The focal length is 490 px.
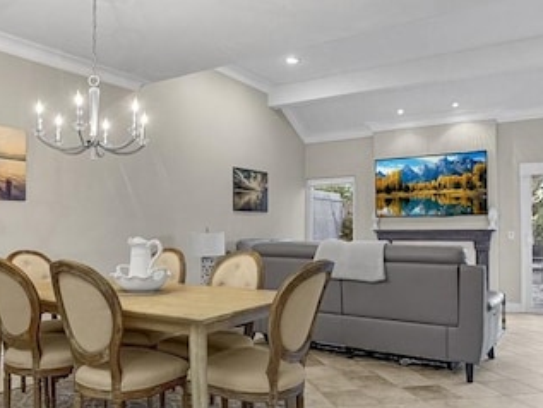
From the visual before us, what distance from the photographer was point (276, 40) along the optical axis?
165 inches

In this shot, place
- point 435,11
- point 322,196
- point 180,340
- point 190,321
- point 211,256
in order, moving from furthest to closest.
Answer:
point 322,196
point 211,256
point 435,11
point 180,340
point 190,321

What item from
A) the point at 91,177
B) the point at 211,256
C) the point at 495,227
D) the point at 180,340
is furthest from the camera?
the point at 495,227

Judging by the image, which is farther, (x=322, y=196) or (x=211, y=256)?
(x=322, y=196)

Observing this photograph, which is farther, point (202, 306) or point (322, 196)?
point (322, 196)

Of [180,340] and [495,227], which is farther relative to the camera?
[495,227]

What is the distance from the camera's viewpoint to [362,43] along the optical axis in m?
5.61

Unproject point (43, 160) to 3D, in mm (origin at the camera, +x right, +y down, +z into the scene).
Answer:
(-2028, -383, 4163)

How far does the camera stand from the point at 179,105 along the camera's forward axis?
5.82m

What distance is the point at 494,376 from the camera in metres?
4.05

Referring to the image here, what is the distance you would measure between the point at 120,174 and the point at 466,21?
368 cm

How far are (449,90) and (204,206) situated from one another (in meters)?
3.69

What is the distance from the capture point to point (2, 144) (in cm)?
383

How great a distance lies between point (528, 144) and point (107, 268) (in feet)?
19.1

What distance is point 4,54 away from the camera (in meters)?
3.91

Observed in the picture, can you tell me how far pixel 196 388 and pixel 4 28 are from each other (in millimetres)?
3236

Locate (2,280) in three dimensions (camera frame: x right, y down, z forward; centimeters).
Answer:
(-148, 42, 252)

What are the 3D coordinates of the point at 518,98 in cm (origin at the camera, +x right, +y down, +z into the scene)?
(319, -137, 703)

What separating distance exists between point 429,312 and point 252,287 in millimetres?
1607

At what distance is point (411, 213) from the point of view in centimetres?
767

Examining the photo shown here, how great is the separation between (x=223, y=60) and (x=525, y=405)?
3.63 m

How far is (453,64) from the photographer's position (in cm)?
602

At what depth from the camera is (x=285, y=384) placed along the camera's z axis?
2.31 meters
